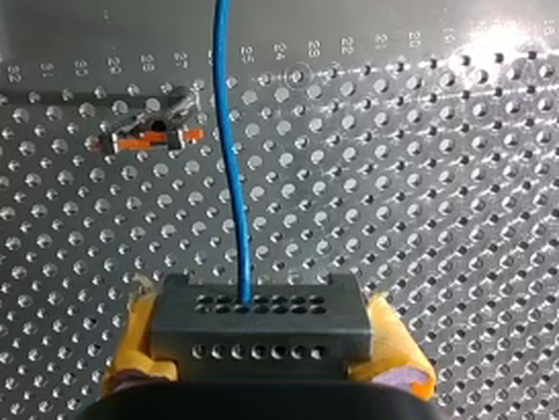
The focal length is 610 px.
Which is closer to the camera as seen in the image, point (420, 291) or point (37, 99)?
point (37, 99)

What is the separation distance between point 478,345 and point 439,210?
0.103m

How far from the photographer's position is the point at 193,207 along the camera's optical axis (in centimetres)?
39.3

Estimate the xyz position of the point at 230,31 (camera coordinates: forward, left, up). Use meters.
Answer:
(0.368, 0.029, 0.105)

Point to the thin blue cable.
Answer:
[224,126]

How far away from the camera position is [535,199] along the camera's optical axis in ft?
1.335

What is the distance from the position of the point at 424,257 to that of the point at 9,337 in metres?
0.284

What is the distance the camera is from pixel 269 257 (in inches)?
15.95

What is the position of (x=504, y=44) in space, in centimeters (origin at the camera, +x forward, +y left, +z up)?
(38.1, -13.4, 9.9)

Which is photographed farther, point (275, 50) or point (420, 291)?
point (420, 291)

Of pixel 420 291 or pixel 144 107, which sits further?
pixel 420 291

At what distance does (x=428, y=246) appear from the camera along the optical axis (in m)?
0.410

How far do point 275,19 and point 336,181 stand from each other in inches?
4.13

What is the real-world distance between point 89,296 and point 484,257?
0.264 m

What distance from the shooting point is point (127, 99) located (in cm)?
37.4

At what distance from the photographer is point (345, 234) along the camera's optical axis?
1.327ft

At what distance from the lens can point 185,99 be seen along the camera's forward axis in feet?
1.174

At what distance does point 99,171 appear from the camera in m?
0.384

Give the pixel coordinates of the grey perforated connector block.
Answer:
(261, 314)
